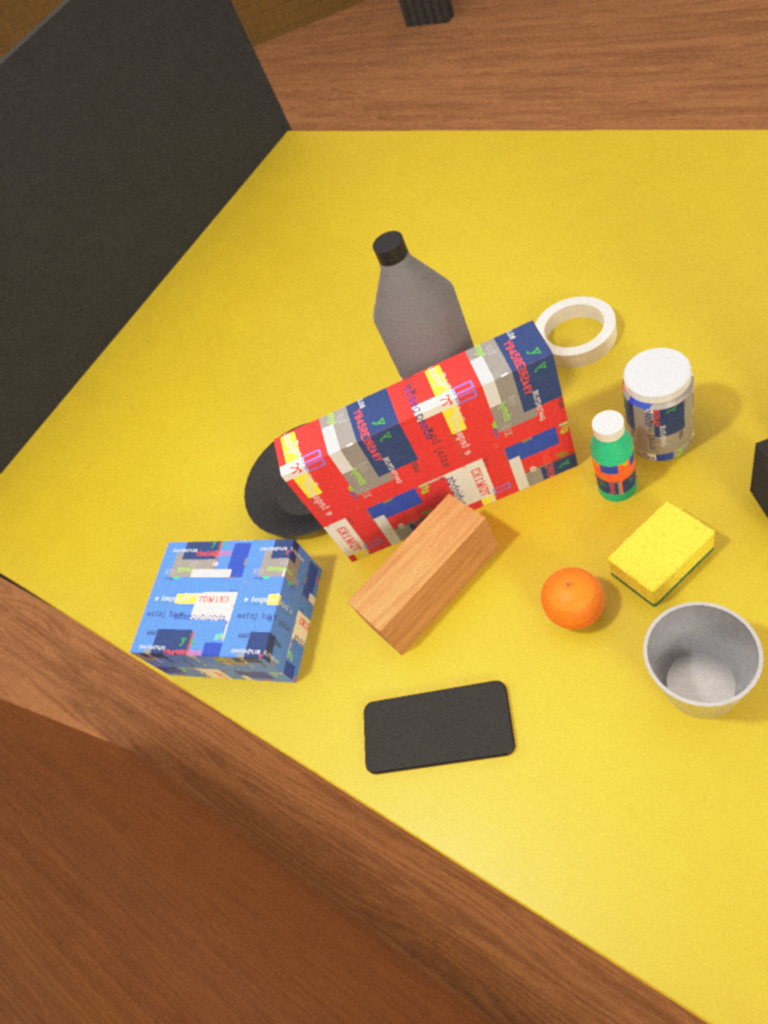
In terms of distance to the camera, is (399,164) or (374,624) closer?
(374,624)

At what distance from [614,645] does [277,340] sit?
28.53 inches

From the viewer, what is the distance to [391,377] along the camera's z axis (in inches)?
39.95

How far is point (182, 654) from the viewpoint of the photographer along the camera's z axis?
0.787 metres

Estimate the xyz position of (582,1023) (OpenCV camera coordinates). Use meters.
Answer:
(0.315, 0.813, 1.129)

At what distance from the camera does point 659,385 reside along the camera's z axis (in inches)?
27.92

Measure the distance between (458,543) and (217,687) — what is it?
1.116ft

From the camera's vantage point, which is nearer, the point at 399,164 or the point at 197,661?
the point at 197,661

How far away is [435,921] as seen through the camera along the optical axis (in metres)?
1.276

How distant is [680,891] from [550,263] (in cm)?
80.1

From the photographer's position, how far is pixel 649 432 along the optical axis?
0.753m

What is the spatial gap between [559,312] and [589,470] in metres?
0.247

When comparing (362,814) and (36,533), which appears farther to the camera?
(362,814)

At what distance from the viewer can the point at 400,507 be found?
80.9 cm

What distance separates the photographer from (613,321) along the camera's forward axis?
0.895 meters

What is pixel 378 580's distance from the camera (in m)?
0.761

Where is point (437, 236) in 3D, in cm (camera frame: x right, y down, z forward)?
(8.6, -44.5, 114.7)
